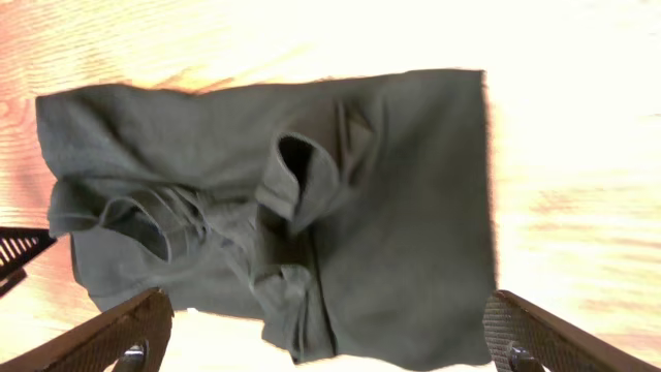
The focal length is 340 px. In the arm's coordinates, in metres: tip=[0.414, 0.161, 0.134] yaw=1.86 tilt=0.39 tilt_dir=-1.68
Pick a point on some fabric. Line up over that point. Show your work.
Fabric: at (283, 200)
Where the gripper would land: (403, 183)
Error right in the image ~ -0.059 m
Error up in the image ~ -0.001 m
Image right, in the arm's axes = (cos(yaw), sin(yaw)) = (cos(1.86), sin(1.86)) = (-0.285, 0.958)
Image up, in the arm's axes = (-sin(yaw), cos(yaw)) = (-0.958, -0.285)
Move = error right * image right + error up * image up = -0.059 * (-0.285, 0.958) + (-0.001) * (-0.958, -0.285) = (0.018, -0.056) m
Target = tip + move = (0.414, 0.161) + (0.018, -0.056) = (0.432, 0.105) m
Length of the move = sqrt(0.018**2 + (-0.056)**2) = 0.059 m
Lined up to begin with (within 0.02 m)? 0.059 >= 0.02, so no
